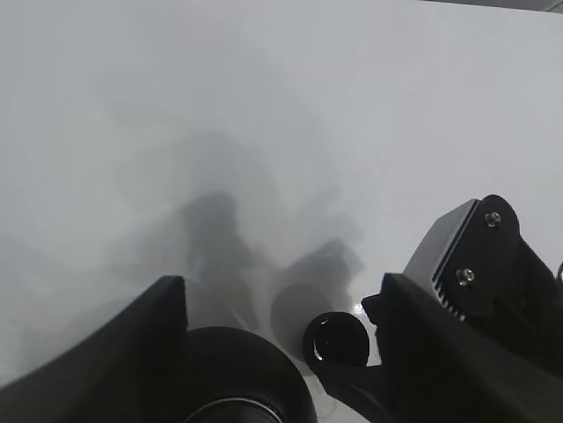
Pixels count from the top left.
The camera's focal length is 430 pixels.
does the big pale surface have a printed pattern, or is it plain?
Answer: it's plain, with just some soft grey shadows across it.
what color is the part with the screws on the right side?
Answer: it's black
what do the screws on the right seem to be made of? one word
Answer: metal
Is the separation between the surface at 159,85 and the camera under 60 centimetres? Reply YES or NO.
Answer: YES
Is the surface at 171,388 or the surface at 237,346 the nearer one?
Answer: The surface at 171,388
